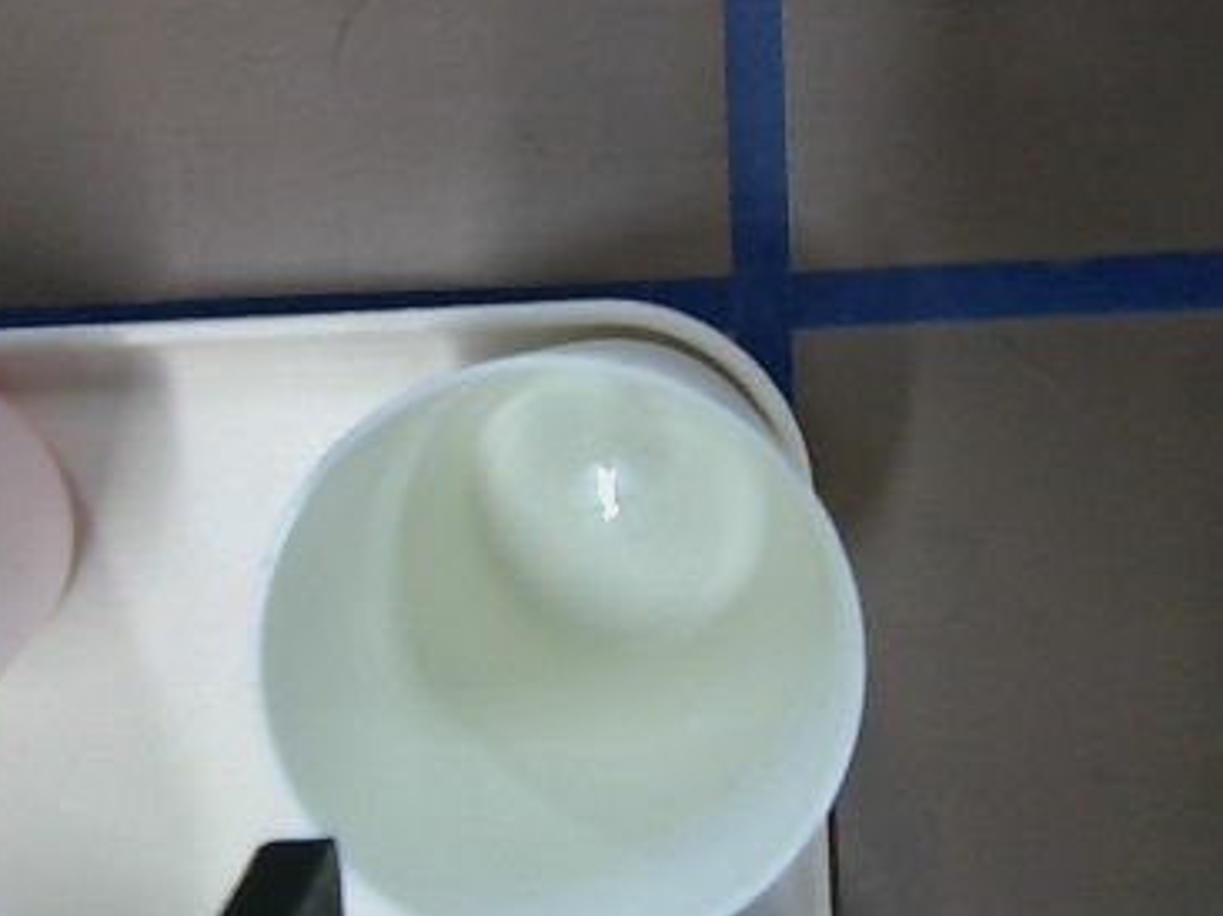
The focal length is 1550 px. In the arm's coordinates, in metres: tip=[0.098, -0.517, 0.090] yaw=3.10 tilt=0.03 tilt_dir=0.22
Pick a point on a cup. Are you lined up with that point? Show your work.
Cup: pixel (563, 633)
Spot straight below the gripper: (805, 594)
Gap right in the picture ≈ -0.039 m
Gap up in the picture ≈ -0.003 m
Picture right, in the arm's axes = (cos(yaw), sin(yaw)) = (cos(3.10), sin(3.10)) = (-0.999, 0.042)
Picture up, in the arm's axes = (-sin(yaw), cos(yaw)) = (-0.042, -0.999)
Move = gap right * picture right + gap up * picture up = -0.039 * (-0.999, 0.042) + (-0.003) * (-0.042, -0.999) = (0.039, 0.001) m
New position = tip + move = (0.098, -0.517) + (0.039, 0.001) = (0.137, -0.516) m
Distance to move = sqrt(0.039^2 + 0.001^2) = 0.039 m
Lined up (within 0.02 m)? 0.039 >= 0.02, so no
